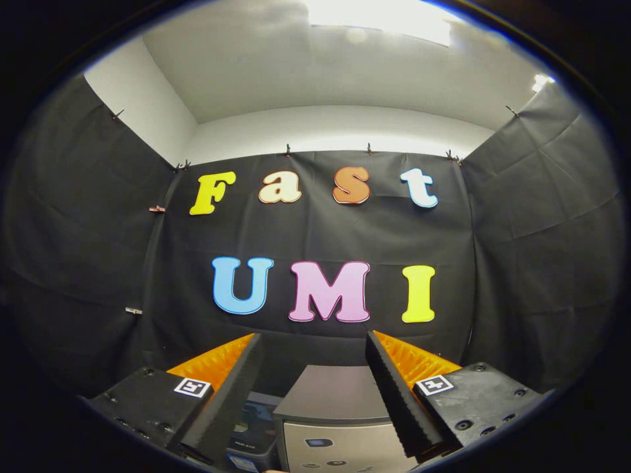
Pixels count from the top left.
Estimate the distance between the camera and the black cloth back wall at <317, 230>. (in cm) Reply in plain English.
I'd say 106.5 cm.
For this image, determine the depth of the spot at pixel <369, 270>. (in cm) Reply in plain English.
Looks like 95.8 cm.
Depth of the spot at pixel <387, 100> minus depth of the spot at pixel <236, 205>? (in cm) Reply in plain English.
It's 102.0 cm farther away.
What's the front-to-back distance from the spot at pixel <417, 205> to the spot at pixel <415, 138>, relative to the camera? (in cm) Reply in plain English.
The spot at pixel <415, 138> is 99.8 cm farther back.
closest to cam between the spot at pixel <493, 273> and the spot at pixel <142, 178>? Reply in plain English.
I'd say the spot at pixel <493, 273>.
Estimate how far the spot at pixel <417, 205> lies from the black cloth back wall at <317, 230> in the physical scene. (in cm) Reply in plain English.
About 56.2 cm.
